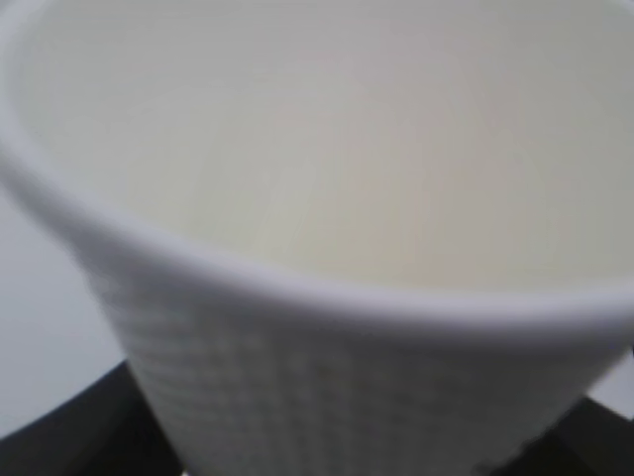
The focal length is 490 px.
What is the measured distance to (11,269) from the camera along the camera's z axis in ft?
1.181

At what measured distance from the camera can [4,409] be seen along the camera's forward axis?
0.266 m

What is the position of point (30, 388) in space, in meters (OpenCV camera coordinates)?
(-0.162, 0.094, 0.277)

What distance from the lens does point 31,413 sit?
26.5 cm

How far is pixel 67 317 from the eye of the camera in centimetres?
32.4

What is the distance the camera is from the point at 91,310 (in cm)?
33.0

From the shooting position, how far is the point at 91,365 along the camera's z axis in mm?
293

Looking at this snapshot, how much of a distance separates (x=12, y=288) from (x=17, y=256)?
0.123ft

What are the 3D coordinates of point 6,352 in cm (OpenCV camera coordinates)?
(-18.8, 7.9, 29.8)

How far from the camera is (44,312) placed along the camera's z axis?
32.6 cm

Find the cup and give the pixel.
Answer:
(326,249)

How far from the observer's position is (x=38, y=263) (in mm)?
367
